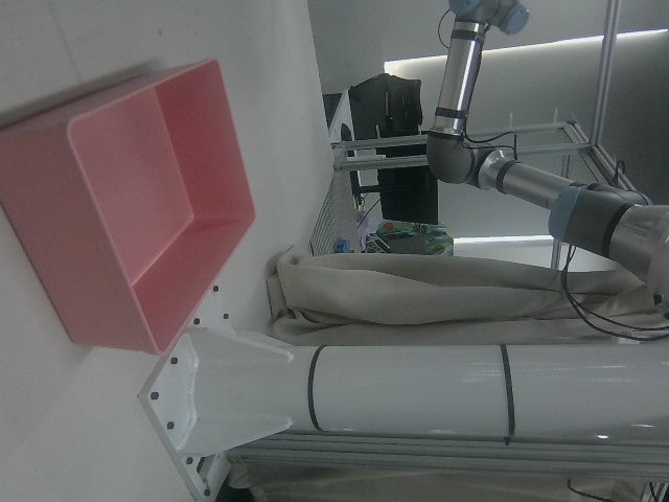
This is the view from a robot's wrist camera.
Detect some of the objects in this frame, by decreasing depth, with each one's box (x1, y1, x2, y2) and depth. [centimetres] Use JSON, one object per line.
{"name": "beige cloth", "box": [268, 248, 664, 345], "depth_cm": 101.7}
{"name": "white cylindrical post", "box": [147, 329, 669, 454], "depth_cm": 68.9}
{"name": "pink plastic box", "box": [0, 61, 254, 355], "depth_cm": 59.8}

